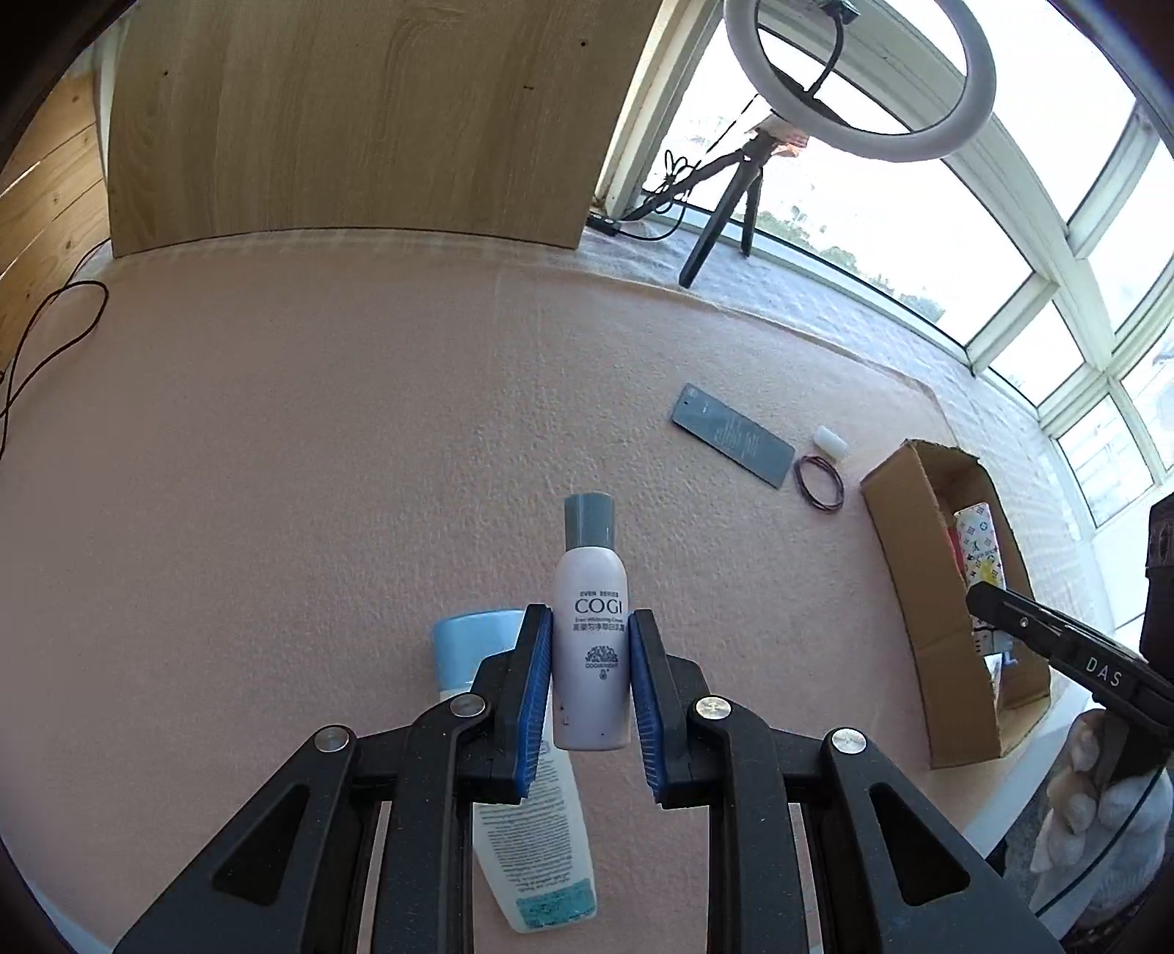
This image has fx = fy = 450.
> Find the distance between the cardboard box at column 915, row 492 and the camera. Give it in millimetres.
approx. 274 millimetres
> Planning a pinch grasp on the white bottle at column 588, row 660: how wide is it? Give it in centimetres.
approx. 1.9 centimetres
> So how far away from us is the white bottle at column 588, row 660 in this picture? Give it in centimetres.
approx. 11.1 centimetres
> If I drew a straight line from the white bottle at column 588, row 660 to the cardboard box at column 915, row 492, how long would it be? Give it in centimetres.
approx. 29.7 centimetres
